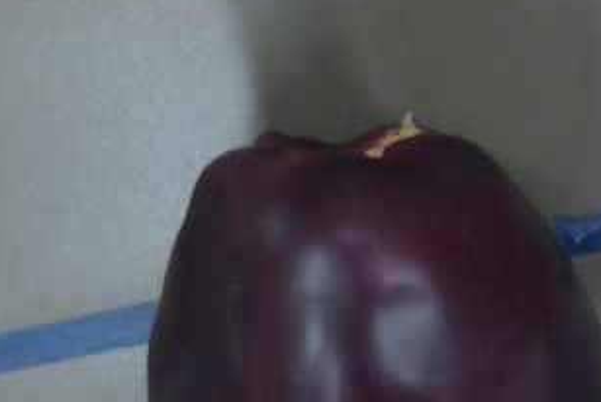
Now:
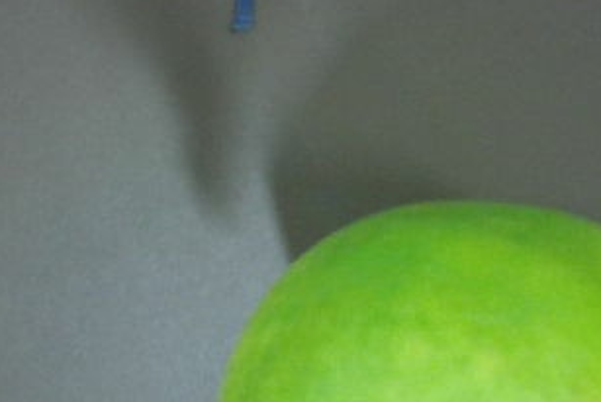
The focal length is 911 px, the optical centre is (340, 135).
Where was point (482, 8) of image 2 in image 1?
out of view
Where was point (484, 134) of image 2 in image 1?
out of view
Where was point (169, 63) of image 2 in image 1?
out of view
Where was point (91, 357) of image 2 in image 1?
[70, 123]
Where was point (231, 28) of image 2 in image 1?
out of view
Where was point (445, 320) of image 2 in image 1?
moved
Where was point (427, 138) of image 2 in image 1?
out of view
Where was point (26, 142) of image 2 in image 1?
out of view
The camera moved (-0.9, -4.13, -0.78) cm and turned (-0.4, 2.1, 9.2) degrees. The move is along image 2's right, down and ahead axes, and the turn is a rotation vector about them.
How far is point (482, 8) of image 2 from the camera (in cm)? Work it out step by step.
Match in image 1: out of view, so can't triangulate
Estimated depth ≈ 16.4 cm
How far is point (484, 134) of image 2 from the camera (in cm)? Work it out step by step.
Match in image 1: out of view, so can't triangulate
Estimated depth ≈ 17.2 cm
